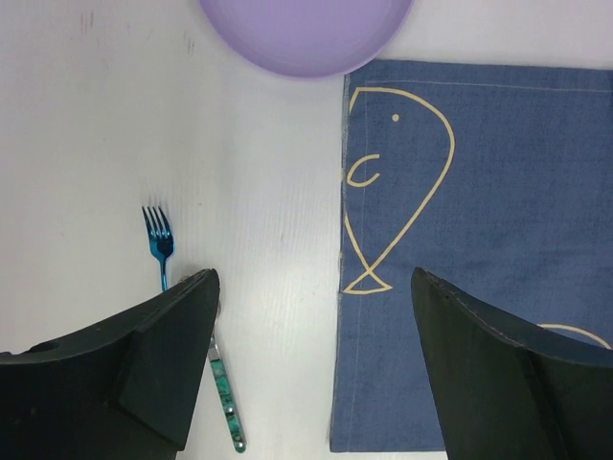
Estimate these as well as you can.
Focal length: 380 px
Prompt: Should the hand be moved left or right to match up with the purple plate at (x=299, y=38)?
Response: left

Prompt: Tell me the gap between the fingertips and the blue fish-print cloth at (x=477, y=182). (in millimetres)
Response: 287 mm

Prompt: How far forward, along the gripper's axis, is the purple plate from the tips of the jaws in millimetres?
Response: 273 mm

